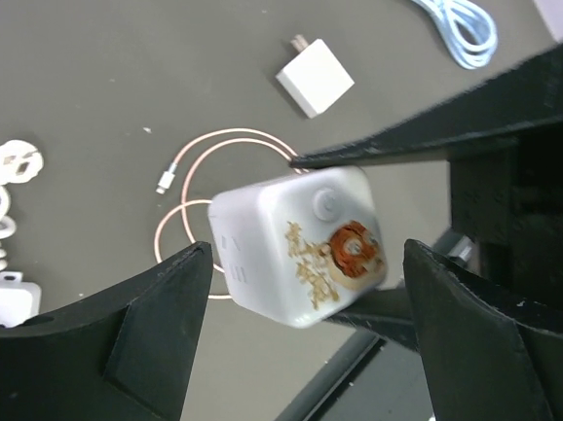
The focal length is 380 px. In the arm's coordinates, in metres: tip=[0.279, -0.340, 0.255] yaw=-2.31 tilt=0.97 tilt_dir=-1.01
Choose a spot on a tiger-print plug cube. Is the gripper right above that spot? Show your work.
Tiger-print plug cube: at (299, 248)
Where the gripper would land: (306, 249)
Gap right in the image ~ -0.005 m
Gap up in the image ~ 0.001 m
Image right, in the arm's axes = (cos(yaw), sin(yaw)) = (cos(-2.31), sin(-2.31)) = (-0.674, -0.739)
Image up, in the arm's axes = (-sin(yaw), cos(yaw)) = (0.739, -0.674)
Move = gap right * image right + gap up * image up = -0.005 * (-0.674, -0.739) + 0.001 * (0.739, -0.674) = (0.004, 0.003) m
Target = tip + move = (0.279, -0.340) + (0.004, 0.003) = (0.283, -0.337) m
Distance to move = sqrt(0.004**2 + 0.003**2) = 0.005 m
Lined up (within 0.02 m)? 0.005 < 0.02, so yes
